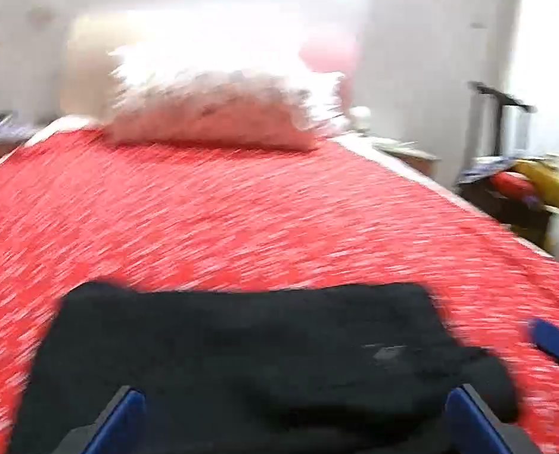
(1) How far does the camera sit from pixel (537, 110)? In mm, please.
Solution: 1929 millimetres from the camera.
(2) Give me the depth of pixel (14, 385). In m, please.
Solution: I'd say 0.213 metres.
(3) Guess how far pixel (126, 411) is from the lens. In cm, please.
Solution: The camera is 9.1 centimetres from pixel (126, 411).
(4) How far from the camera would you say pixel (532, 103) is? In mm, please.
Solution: That's 1965 millimetres.
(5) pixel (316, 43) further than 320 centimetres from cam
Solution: No.
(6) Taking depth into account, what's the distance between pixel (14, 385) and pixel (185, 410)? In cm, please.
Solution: Around 16.5 centimetres, point to point.
